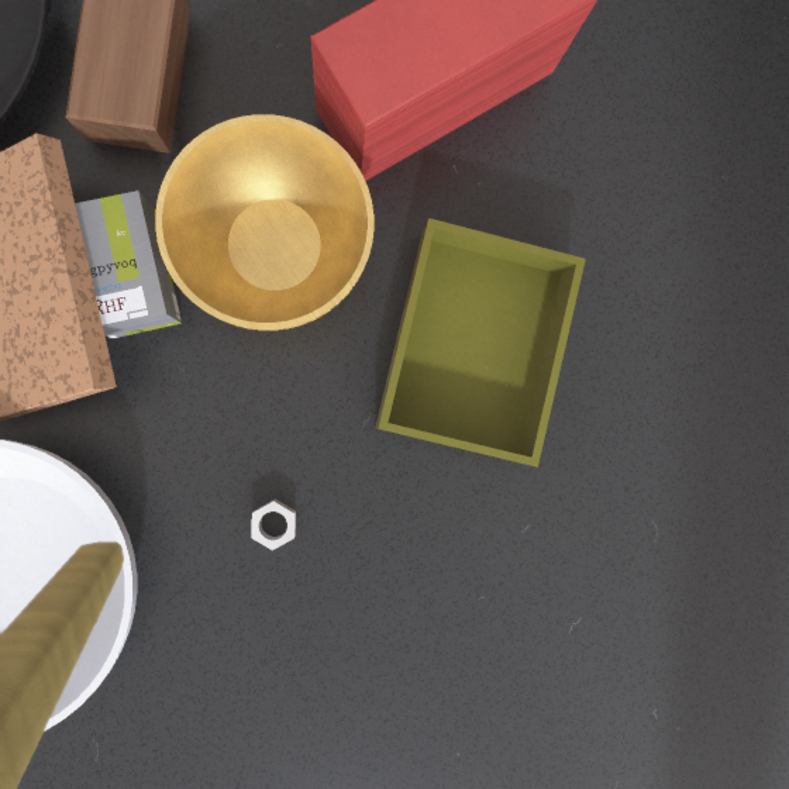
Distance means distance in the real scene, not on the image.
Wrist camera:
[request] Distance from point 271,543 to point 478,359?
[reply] 0.128 meters
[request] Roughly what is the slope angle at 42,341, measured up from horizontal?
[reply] 29 degrees
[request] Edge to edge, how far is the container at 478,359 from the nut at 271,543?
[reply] 0.054 meters
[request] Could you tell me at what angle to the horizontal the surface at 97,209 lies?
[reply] 0 degrees
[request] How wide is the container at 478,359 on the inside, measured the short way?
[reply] 0.066 meters
